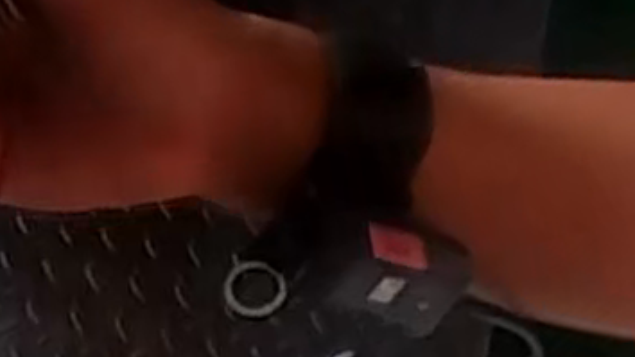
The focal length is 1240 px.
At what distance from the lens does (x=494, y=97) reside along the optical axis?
0.432 m

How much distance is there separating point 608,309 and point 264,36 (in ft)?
0.570

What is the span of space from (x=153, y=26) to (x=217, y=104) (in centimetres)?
3.5

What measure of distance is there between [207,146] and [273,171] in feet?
0.091

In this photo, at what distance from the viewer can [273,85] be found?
1.265 feet

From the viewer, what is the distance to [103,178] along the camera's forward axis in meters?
0.372

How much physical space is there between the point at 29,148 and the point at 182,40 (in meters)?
0.054

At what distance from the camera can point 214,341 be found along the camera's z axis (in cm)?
97.5

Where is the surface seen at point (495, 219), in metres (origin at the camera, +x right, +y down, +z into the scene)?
(0.062, 0.014, 0.431)

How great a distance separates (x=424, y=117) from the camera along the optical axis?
0.415 metres

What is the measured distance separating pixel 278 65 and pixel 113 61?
0.208ft

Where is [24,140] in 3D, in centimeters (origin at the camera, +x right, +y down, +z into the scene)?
(-8.4, -1.1, 35.3)

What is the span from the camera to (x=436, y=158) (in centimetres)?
41.2

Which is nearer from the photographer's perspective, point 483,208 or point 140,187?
point 140,187

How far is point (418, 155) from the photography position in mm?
410

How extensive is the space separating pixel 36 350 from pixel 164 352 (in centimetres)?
9.8

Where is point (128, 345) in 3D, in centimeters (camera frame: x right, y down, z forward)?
(-14.9, 13.1, 96.8)

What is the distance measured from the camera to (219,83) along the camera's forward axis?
36.8 cm

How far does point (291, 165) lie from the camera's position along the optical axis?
39.6 centimetres
